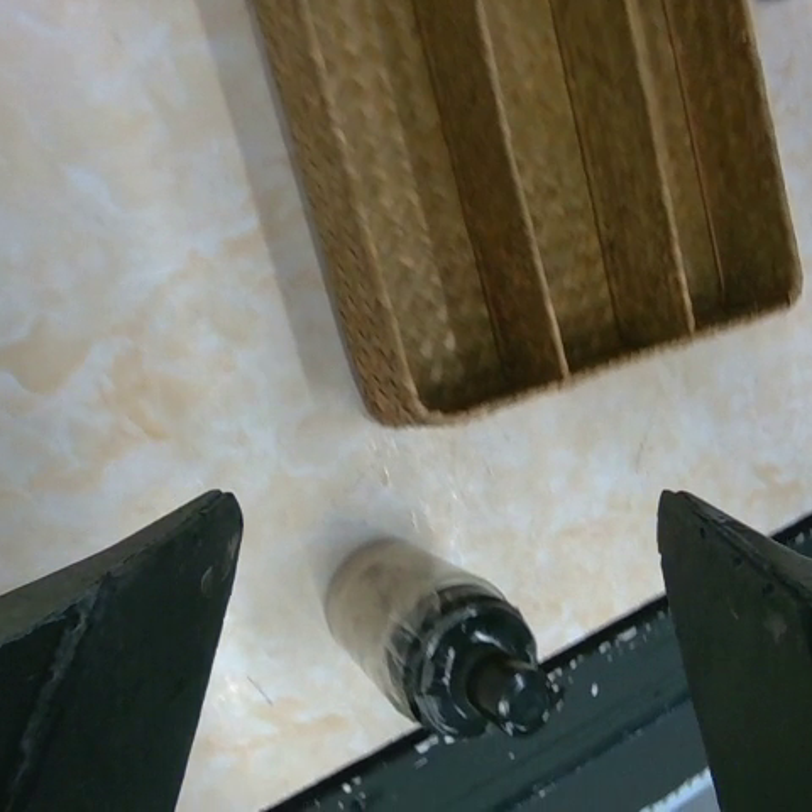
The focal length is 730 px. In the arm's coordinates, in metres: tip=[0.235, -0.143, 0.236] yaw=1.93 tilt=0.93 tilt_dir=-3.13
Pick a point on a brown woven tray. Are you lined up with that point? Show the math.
Brown woven tray: at (535, 144)
Where the gripper would land if it went straight down: (251, 440)
Error right in the picture ≈ 0.156 m
Error up in the picture ≈ 0.163 m
Picture right, in the arm's axes = (cos(yaw), sin(yaw)) = (cos(1.93), sin(1.93)) = (-0.352, 0.936)
Picture up, in the arm's axes = (-sin(yaw), cos(yaw)) = (-0.936, -0.352)
Move = error right × picture right + error up × picture up = 0.156 × (-0.352, 0.936) + 0.163 × (-0.936, -0.352) = (-0.207, 0.089) m
New position = tip + move = (0.235, -0.143) + (-0.207, 0.089) = (0.028, -0.054) m
Length of the move = √((-0.207)² + 0.089²) = 0.225 m
Lined up (within 0.02 m)? 0.225 ≥ 0.02, so no
